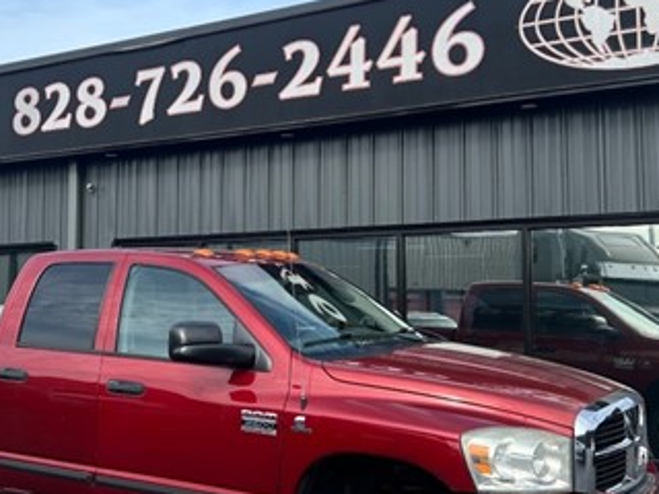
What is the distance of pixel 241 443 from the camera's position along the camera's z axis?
478cm

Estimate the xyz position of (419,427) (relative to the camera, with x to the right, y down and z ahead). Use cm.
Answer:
(39, 79, 438)

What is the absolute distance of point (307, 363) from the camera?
476 centimetres

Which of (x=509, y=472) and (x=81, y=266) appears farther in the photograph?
(x=81, y=266)

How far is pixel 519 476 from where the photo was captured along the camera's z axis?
4.29 meters

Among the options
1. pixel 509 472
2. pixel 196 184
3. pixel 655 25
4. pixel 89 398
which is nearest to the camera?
pixel 509 472

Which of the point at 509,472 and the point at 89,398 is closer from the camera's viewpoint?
the point at 509,472

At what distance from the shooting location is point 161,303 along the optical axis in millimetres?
5347

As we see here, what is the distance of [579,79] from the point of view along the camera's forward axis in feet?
27.5

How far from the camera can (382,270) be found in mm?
9880

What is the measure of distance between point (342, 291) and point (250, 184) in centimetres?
478

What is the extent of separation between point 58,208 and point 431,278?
200 inches

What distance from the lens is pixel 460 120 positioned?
9383mm

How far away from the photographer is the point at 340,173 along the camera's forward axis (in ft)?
32.9

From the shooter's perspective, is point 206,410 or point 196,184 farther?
point 196,184

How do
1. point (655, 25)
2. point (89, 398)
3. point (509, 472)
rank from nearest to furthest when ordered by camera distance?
point (509, 472)
point (89, 398)
point (655, 25)

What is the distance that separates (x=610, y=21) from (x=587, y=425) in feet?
15.8

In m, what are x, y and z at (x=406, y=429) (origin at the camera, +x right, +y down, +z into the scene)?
(0.33, 0.80, 4.40)

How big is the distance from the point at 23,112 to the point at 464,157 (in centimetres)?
573

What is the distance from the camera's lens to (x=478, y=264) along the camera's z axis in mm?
9325

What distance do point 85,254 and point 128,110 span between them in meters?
5.57

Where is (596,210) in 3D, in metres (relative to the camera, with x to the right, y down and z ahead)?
(2.30, -0.32, 8.75)

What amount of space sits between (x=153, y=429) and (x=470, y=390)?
1665 mm
